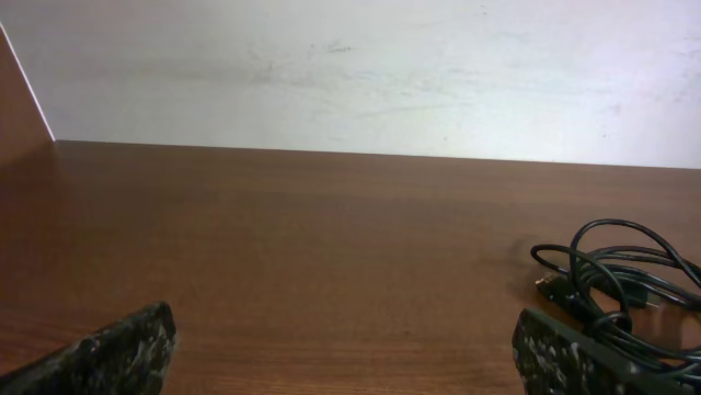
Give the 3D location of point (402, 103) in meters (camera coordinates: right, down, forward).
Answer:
(0.084, -0.154, 0.581)

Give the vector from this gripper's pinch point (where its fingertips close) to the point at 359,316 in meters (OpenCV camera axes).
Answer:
(0.009, 0.069, 0.215)

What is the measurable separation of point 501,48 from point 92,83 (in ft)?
2.17

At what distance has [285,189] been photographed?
1.664 ft

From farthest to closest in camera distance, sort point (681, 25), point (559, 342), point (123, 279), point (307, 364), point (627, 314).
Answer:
1. point (681, 25)
2. point (123, 279)
3. point (627, 314)
4. point (307, 364)
5. point (559, 342)

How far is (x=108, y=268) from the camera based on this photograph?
354 mm

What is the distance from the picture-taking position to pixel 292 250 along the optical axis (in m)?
0.39

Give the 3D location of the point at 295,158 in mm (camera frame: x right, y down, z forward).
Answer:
(-94, -67, 600)

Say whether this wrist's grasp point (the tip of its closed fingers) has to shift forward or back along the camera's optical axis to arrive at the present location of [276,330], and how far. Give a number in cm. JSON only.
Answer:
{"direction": "forward", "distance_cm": 20.0}

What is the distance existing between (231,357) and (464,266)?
240 millimetres

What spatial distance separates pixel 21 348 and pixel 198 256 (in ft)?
0.49

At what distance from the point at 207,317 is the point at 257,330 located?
0.157 feet

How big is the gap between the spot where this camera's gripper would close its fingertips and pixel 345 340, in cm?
21.0

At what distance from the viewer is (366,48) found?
542 mm

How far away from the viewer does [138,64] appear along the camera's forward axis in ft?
1.87

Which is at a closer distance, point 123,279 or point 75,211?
point 123,279

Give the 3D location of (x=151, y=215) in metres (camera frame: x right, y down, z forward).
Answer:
(-0.247, 0.021, 0.439)

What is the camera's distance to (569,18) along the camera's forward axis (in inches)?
19.90

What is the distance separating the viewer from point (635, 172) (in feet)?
1.94

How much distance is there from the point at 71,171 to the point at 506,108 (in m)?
0.69

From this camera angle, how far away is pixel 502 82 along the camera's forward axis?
1.824ft

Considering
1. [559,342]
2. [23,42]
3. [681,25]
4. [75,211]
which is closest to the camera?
[559,342]

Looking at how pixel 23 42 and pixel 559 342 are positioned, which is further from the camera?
pixel 23 42

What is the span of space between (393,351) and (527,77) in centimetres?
47.6

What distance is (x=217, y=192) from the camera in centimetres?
49.2

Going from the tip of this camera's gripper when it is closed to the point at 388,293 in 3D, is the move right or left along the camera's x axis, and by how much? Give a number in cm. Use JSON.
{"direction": "right", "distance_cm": 3.6}

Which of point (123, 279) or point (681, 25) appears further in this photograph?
point (681, 25)
